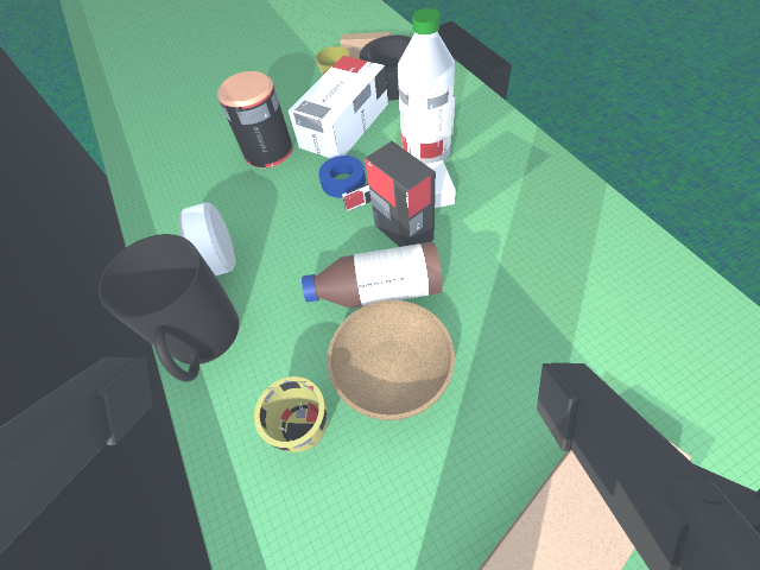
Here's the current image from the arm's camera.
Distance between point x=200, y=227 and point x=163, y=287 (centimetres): 7.8cm
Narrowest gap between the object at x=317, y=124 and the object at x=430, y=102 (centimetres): 6.9cm
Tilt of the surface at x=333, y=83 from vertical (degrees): 90°
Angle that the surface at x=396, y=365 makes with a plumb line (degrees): 90°
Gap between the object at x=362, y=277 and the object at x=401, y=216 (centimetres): 1.2cm
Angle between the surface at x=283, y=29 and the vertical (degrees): 90°
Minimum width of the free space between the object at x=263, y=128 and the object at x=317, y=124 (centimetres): 0.9cm
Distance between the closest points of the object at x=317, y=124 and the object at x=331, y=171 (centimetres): 1.0cm
